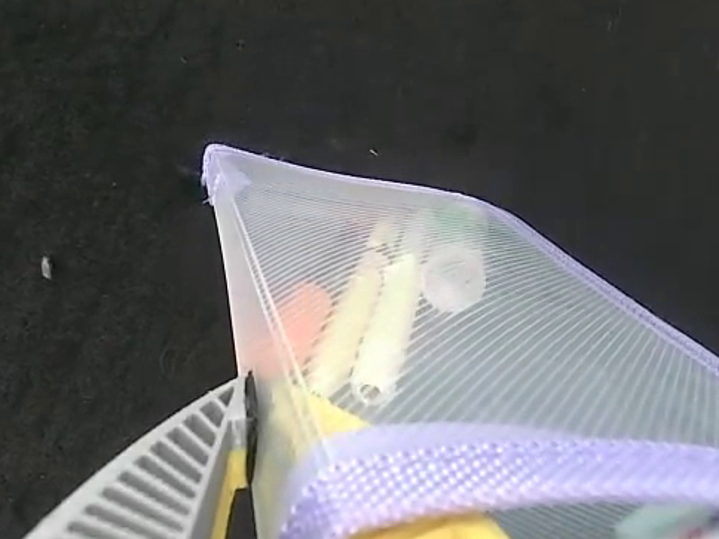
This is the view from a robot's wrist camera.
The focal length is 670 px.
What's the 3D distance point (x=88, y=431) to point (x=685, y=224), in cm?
approx 28.0 cm

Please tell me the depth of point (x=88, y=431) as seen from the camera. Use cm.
The camera is 25.5 cm from point (x=88, y=431).

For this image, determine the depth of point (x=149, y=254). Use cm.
Looks like 26.5 cm.

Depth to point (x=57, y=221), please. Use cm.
25.7 cm or so.

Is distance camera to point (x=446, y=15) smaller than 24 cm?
no

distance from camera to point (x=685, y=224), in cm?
Point (x=685, y=224) sits about 32.7 cm away.

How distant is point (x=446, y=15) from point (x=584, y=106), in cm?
About 7.6 cm apart.

